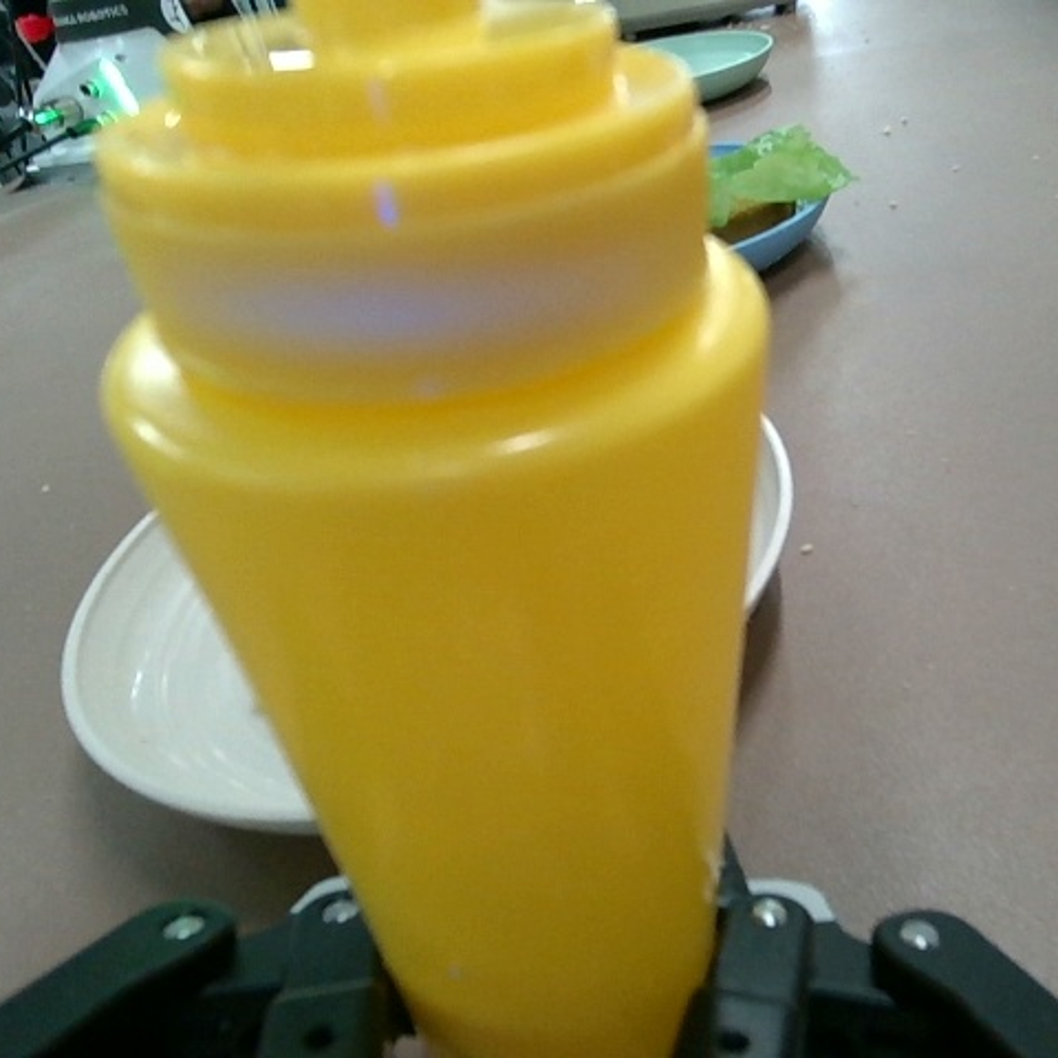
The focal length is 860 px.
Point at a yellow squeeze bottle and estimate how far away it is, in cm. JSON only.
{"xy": [435, 375], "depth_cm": 5.5}
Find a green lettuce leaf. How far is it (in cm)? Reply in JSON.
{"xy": [783, 166], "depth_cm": 38.1}
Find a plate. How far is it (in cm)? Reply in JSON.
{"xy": [162, 710], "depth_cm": 20.7}
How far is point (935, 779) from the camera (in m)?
0.177
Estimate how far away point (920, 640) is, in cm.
20.7
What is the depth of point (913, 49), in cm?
73.7
